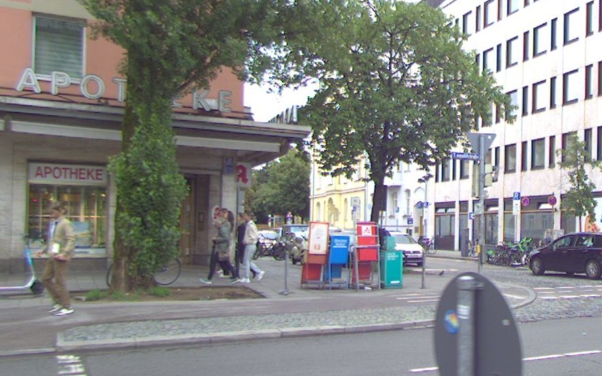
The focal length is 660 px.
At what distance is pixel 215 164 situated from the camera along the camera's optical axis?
66.9 ft

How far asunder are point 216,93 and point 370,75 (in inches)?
298

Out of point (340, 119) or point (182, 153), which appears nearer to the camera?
point (182, 153)

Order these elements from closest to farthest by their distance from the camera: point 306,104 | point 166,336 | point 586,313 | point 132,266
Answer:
point 166,336
point 586,313
point 132,266
point 306,104

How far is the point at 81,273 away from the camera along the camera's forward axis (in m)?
17.8

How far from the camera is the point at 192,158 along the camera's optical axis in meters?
20.3

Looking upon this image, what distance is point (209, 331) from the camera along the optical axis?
9.68 m

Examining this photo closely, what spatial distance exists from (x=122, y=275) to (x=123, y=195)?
156 centimetres

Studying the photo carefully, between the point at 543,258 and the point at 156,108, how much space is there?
537 inches

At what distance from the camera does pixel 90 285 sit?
13971 millimetres

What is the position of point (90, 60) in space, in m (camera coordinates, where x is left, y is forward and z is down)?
(5.44, 19.40, -3.23)

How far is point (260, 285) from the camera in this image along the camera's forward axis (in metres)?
15.6

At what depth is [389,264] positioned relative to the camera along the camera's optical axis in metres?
16.5

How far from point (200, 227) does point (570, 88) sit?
24.3m

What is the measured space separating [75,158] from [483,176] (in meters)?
11.0

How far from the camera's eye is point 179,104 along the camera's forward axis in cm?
2006

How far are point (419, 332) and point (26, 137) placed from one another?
43.3ft

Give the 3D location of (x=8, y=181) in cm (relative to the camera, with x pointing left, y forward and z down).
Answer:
(727, 1892, -12)

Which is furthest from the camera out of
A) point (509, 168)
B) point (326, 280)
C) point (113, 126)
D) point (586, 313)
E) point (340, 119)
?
point (509, 168)

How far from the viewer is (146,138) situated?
14236 mm

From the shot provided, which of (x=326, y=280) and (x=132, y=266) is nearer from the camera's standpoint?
(x=132, y=266)

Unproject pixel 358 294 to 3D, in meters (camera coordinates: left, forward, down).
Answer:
(-1.23, 14.04, 2.16)
